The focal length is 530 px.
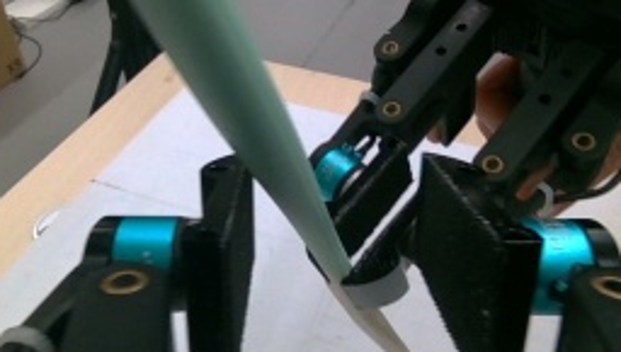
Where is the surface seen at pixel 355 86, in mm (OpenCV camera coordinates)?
(56, -115, 676)

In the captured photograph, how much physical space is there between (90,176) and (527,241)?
53.3cm

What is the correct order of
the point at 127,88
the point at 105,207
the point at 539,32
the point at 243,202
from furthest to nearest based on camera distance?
the point at 127,88
the point at 105,207
the point at 539,32
the point at 243,202

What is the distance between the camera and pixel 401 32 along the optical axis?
0.169 meters

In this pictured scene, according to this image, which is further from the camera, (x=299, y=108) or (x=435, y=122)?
(x=299, y=108)

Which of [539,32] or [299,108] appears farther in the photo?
[299,108]

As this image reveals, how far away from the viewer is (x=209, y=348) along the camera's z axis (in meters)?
0.082

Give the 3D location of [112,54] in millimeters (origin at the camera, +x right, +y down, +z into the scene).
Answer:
(-539, -331, 1406)

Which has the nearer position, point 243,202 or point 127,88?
point 243,202

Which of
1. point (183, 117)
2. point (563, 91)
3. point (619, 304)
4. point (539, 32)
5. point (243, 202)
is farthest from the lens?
point (183, 117)

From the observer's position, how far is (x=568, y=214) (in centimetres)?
49.8

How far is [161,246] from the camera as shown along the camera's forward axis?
0.079 meters

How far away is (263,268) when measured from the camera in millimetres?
442

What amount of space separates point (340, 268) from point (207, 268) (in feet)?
0.203

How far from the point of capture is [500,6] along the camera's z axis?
0.549ft

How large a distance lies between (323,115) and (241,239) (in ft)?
1.703

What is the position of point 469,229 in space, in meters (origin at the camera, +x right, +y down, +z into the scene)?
(0.025, 0.008, 0.084)

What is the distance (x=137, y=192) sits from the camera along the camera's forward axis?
0.501 meters

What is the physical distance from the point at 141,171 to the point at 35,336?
47.8cm

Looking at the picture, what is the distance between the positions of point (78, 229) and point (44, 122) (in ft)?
4.242

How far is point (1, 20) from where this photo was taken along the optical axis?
64.29 inches

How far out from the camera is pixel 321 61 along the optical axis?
186.4 cm

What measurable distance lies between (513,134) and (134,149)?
47.2cm
